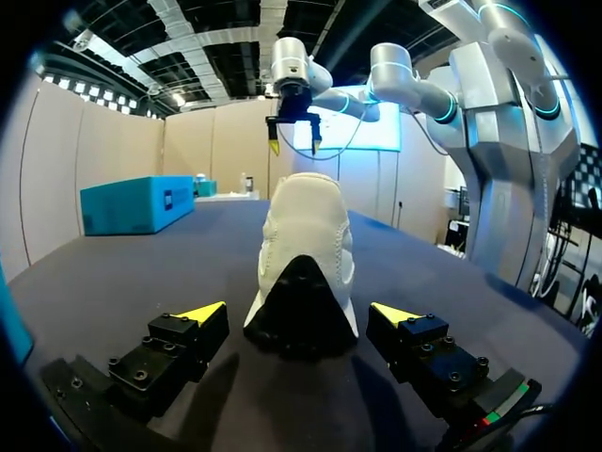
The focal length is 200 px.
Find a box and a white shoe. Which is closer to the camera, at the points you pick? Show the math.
Box: at (145, 204), depth ≈ 36.9 cm
White shoe: at (306, 259), depth ≈ 10.6 cm
Comparison: 10.6 < 36.9
Closer to the camera: white shoe
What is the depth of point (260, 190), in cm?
232.8
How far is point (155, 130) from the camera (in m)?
1.976
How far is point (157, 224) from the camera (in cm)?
40.6
